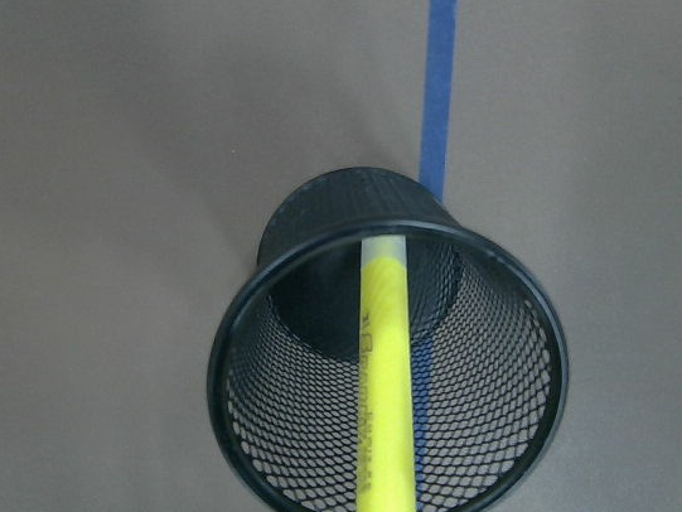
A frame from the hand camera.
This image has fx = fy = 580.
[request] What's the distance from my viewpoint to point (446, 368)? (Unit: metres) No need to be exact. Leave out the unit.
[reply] 0.22
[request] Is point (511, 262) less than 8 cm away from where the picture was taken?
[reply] no
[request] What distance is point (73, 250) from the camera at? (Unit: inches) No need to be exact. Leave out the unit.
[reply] 9
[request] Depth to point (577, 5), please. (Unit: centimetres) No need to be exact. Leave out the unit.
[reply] 21
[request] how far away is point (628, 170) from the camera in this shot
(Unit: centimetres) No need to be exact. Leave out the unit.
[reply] 23
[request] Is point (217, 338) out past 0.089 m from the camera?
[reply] yes
